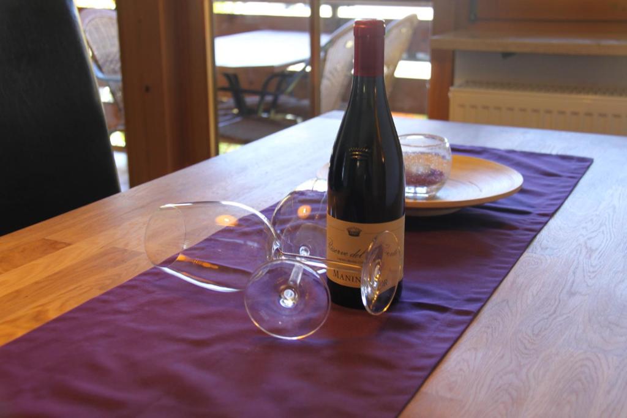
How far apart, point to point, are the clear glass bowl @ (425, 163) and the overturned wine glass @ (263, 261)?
33.3 cm
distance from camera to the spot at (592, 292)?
116.6 cm
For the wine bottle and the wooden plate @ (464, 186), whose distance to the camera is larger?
the wooden plate
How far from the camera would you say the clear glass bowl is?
136.8 cm
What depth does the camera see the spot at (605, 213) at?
138.8 cm
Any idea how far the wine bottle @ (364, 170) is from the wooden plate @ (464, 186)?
36.3 cm
